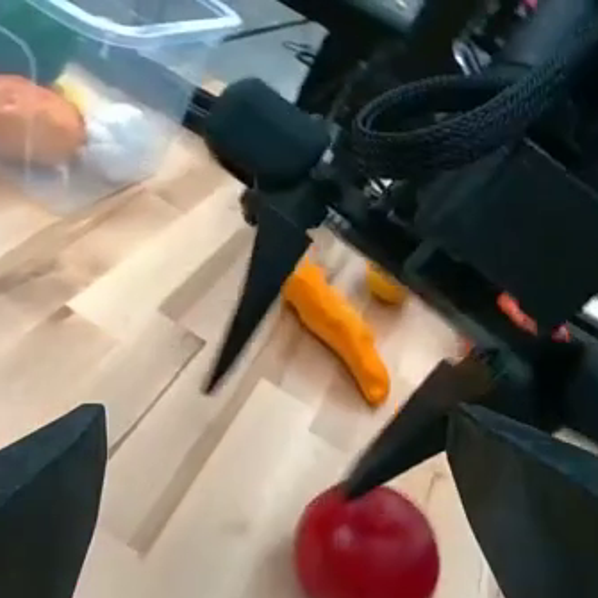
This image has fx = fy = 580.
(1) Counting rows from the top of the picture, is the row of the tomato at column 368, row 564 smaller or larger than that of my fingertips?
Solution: larger
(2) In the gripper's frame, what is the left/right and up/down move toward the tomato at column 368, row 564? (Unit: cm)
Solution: 5.1 cm right, 12.9 cm down
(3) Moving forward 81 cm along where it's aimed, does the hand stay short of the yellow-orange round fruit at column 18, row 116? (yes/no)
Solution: no
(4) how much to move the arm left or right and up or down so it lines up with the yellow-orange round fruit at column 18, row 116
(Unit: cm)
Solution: 15.8 cm left, 5.6 cm up
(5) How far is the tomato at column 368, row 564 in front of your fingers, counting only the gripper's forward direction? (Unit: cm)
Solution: around 10.5 cm
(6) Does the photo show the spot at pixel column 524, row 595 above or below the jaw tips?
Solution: below
